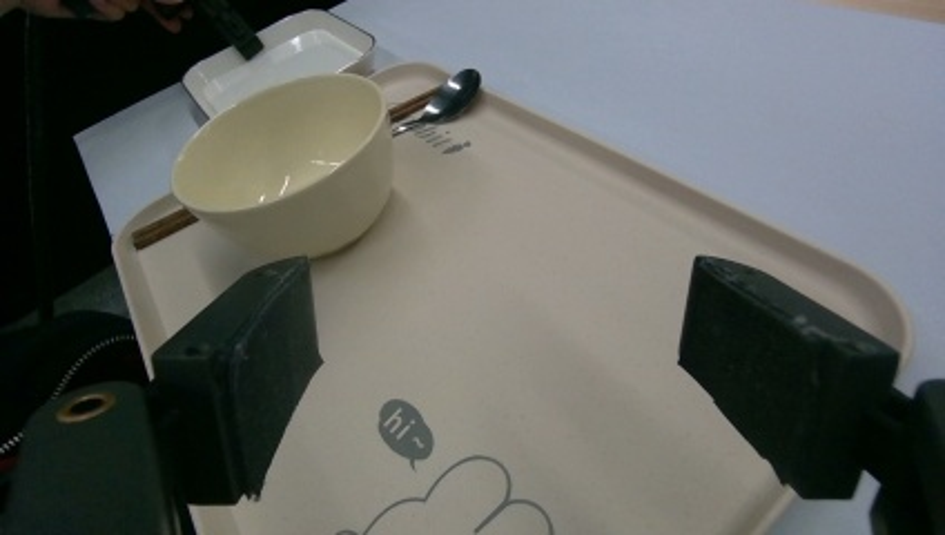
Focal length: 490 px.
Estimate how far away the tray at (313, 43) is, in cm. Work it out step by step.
Physical size ≈ 17.6 cm
Edges: (186, 84), (364, 33)
Size in pixels = √((364 - 186)² + (84 - 33)²) = 185 px
Depth = focal length × physical size / size in pixels = 490 × 17.6 / 185 = 46.6 cm
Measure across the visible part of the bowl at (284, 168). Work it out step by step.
Physical size ≈ 12.0 cm
Edges: (174, 166), (391, 166)
Size in pixels = 391 - 174 = 217 px
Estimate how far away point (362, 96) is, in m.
0.28
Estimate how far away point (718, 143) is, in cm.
28.2
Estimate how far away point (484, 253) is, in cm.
26.2
